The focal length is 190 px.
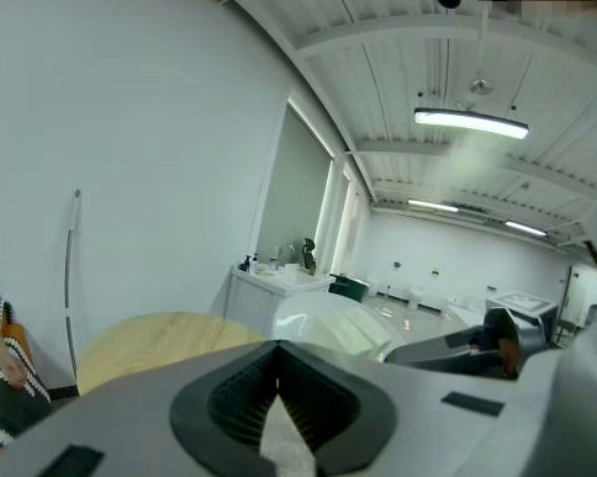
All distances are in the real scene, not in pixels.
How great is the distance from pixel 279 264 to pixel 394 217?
435.8 centimetres

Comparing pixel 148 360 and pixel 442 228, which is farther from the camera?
pixel 442 228

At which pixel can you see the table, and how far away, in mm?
[156, 338], 436 mm

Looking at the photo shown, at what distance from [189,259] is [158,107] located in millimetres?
881

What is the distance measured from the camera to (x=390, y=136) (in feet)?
8.309

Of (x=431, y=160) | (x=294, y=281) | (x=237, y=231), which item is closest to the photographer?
(x=237, y=231)

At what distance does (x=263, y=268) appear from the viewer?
5.158 ft

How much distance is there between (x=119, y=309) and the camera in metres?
0.665

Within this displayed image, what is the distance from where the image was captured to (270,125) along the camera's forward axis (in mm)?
1435

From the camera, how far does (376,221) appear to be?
5129mm

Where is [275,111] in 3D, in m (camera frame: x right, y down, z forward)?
(-0.175, -1.107, 1.452)

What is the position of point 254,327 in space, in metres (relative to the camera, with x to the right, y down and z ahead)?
(-0.297, 0.619, 1.182)

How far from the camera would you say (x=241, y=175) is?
4.173ft

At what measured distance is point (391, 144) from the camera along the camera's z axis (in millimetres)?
2618

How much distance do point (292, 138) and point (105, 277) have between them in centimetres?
206.3

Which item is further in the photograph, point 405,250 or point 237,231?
point 405,250

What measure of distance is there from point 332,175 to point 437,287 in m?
4.046

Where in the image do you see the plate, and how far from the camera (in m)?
(334, 332), 0.159 m

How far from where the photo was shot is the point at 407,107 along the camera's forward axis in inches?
72.82
